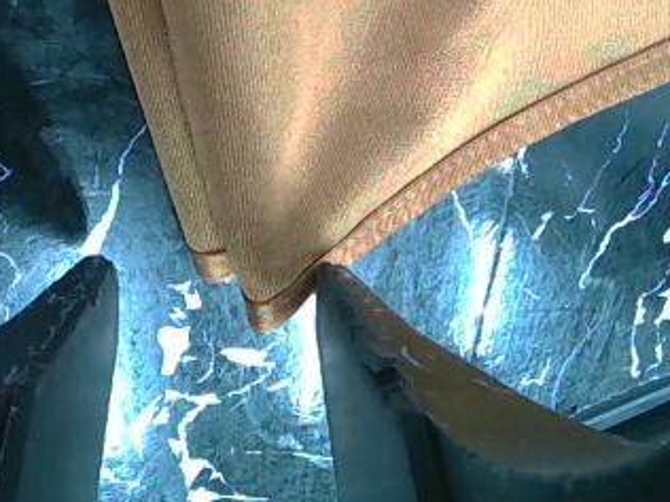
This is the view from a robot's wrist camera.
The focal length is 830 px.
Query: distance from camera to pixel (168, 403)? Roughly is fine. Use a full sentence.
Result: As far as I can tell, pixel (168, 403) is 19 cm from the camera.
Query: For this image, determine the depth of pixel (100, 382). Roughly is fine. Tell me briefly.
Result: From the lens, pixel (100, 382) is about 13 cm away.
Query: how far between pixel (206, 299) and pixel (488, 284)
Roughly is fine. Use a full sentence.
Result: The vector from pixel (206, 299) to pixel (488, 284) has a length of 8 cm.
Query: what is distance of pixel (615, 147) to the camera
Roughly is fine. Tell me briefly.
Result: From the lens, pixel (615, 147) is about 21 cm away.
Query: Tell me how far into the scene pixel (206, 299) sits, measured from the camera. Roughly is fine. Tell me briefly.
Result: Pixel (206, 299) sits 18 cm from the camera.
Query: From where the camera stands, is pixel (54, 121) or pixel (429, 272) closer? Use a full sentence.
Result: Checking pixel (54, 121) against pixel (429, 272), the one with less depth is pixel (54, 121).
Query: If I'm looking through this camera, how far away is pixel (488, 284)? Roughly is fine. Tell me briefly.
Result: The distance between the lens and pixel (488, 284) is 22 cm.
